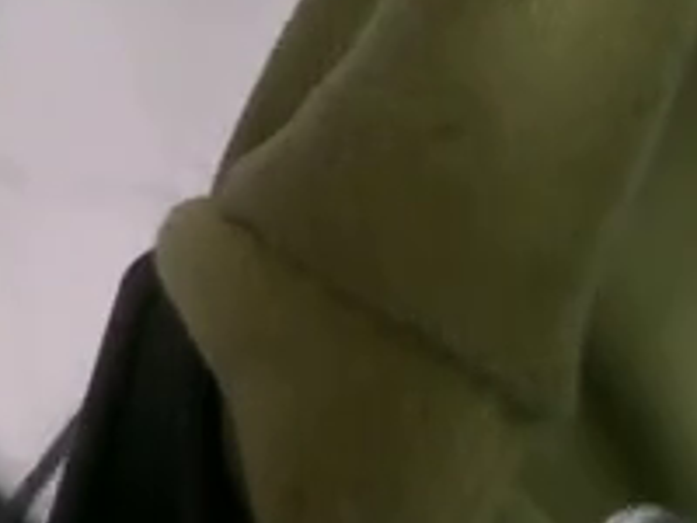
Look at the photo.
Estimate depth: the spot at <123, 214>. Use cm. 123 cm
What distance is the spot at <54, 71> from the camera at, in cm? 132 cm
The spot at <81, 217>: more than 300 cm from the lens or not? No
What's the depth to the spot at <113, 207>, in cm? 124 cm
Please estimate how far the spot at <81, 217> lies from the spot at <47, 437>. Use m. 0.25 m
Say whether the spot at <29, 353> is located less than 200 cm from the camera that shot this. Yes
